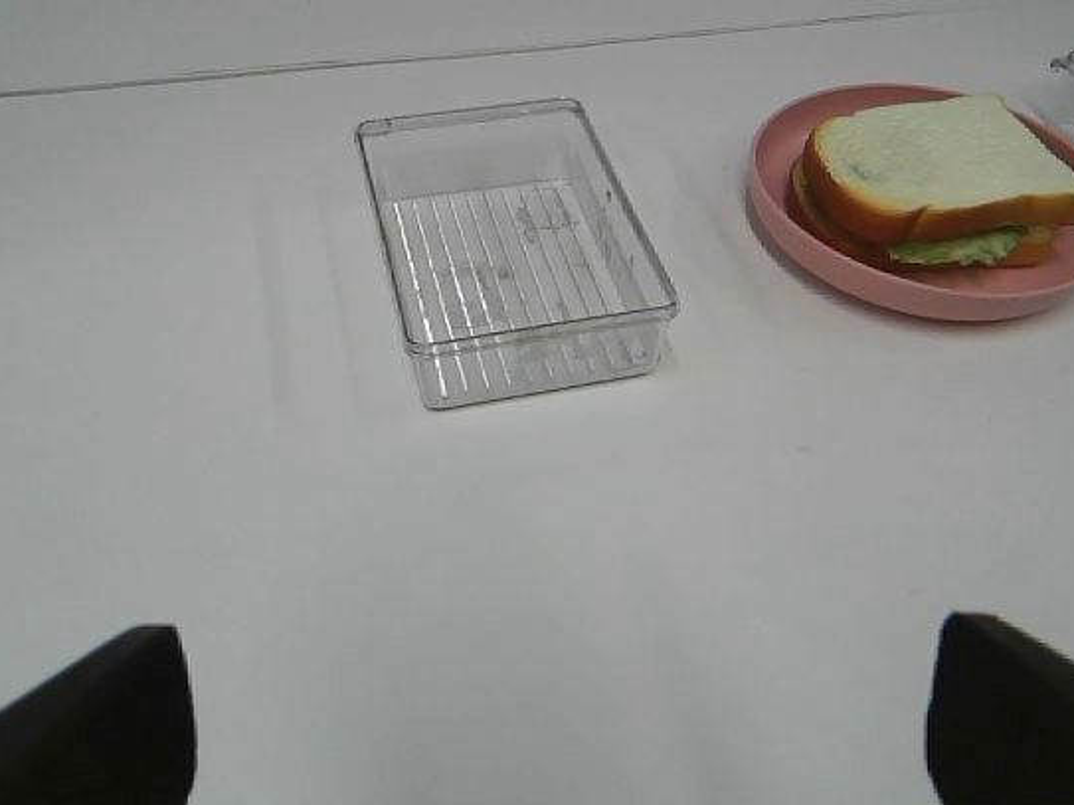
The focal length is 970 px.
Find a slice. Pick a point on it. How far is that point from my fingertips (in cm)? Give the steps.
Where the fingertips would meet: at (558, 688), depth: about 12.1 cm
Slice: at (940, 169), depth: about 54.0 cm
Ahead = object depth - fingertip depth = 54.0 - 12.1 = 41.9 cm
Right of the fingertips: about 20.9 cm
Down from the fingertips: about -17.6 cm
Straight-line distance = sqrt(ahead^2 + right^2 + down^2) = sqrt(41.9^2 + 20.9^2 + (-17.6)^2) = 50.0 cm
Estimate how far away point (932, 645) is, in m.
0.399
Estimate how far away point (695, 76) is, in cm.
69.2
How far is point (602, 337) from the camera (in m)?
0.468
